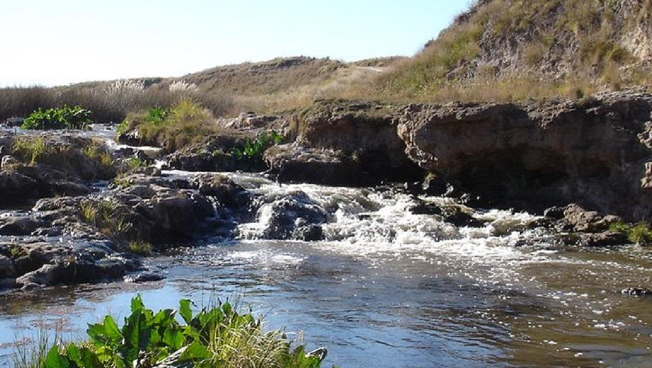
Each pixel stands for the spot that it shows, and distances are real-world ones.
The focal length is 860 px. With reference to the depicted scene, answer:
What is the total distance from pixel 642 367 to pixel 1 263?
6.68 meters

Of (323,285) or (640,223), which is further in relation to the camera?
(640,223)

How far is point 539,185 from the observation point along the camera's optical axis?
16.4 m

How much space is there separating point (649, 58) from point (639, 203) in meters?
7.31

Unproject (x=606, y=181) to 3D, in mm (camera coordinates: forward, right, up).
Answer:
(15254, 4802, 47)

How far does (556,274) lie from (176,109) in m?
14.4

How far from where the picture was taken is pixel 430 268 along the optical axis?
1148 centimetres

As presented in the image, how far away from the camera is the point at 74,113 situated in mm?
26631

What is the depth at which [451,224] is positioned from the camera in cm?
1454

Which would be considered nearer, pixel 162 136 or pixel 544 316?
pixel 544 316

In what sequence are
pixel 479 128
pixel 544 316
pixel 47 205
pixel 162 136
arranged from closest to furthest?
pixel 544 316 → pixel 47 205 → pixel 479 128 → pixel 162 136

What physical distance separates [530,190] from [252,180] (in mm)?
5312

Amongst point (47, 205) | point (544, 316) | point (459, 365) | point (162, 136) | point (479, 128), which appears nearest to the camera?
point (459, 365)

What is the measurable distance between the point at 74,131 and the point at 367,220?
1132cm

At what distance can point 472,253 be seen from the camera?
1268 cm

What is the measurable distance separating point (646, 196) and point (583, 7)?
11466 millimetres

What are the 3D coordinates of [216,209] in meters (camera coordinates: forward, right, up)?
(15.17, -1.93, -0.45)

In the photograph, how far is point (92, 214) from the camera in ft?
40.2

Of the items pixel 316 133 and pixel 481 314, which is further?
pixel 316 133

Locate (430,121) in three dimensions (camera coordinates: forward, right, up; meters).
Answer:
(16.84, 2.00, 1.22)

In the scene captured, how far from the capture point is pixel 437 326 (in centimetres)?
823

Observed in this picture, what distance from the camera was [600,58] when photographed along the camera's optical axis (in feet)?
73.1

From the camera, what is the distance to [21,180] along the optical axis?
13706 mm
